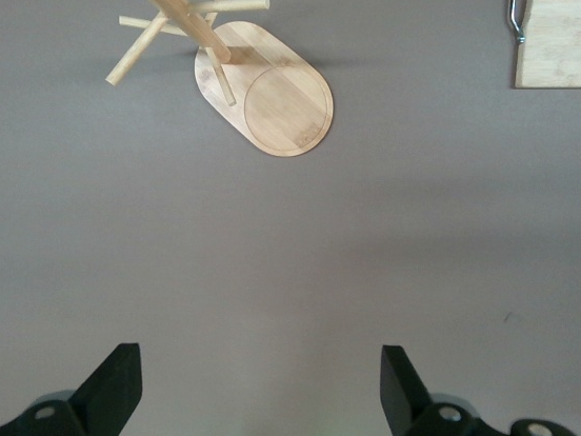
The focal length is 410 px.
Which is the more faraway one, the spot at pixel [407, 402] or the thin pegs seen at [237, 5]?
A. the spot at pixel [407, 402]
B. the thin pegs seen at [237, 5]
B
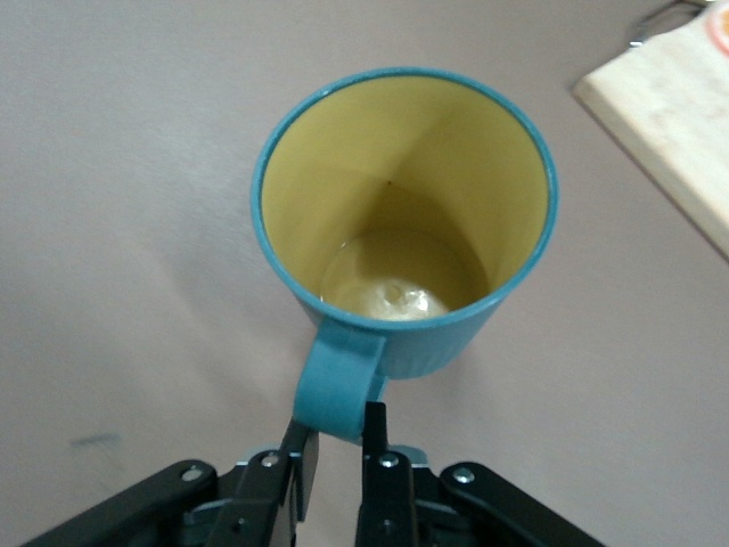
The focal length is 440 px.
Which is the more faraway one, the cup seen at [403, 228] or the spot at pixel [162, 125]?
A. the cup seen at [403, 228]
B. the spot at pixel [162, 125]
B
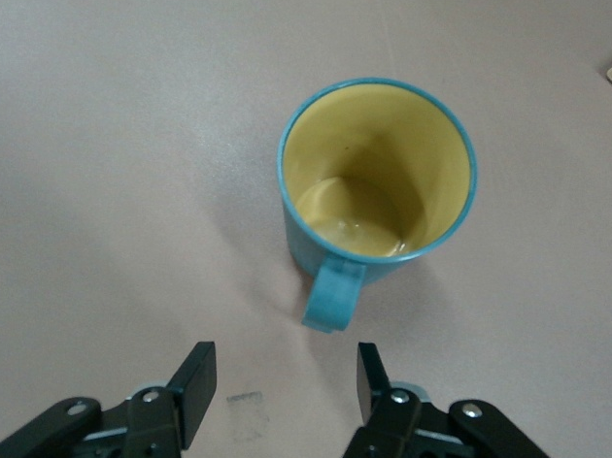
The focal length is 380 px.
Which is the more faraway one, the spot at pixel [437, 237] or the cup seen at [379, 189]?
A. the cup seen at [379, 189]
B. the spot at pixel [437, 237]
A
